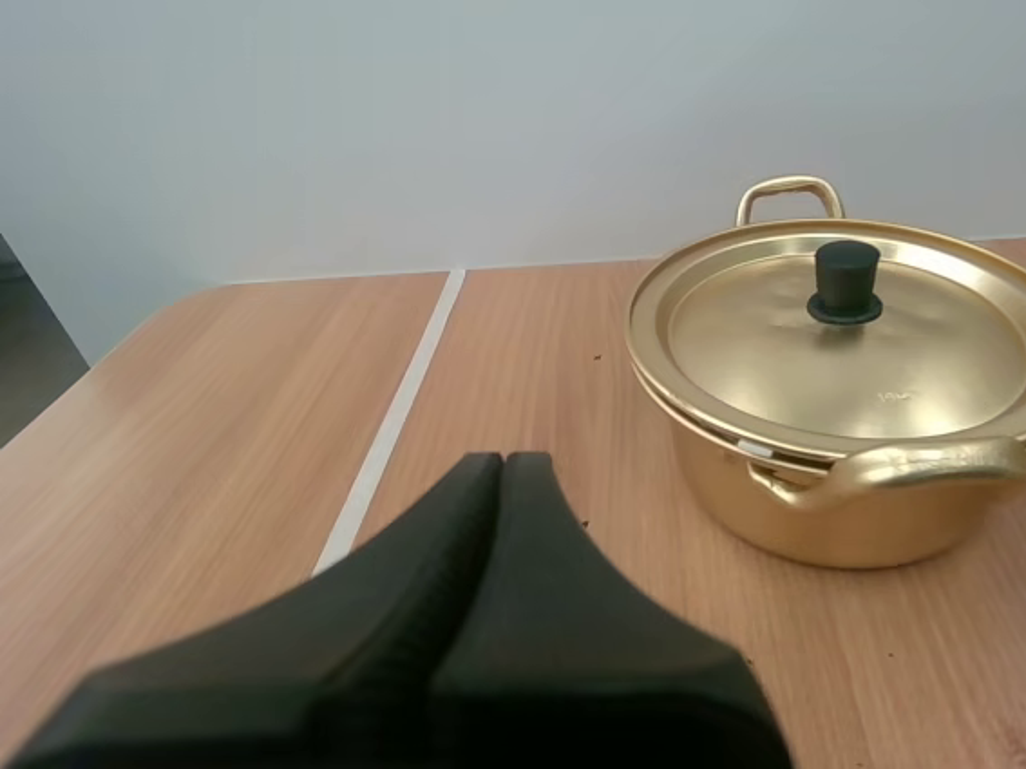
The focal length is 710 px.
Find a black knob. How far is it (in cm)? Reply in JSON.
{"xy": [845, 283], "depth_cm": 26.1}
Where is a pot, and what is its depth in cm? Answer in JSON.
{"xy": [833, 507], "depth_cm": 21.4}
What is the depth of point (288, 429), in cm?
37.7
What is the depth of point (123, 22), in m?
0.427
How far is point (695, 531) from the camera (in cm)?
28.9
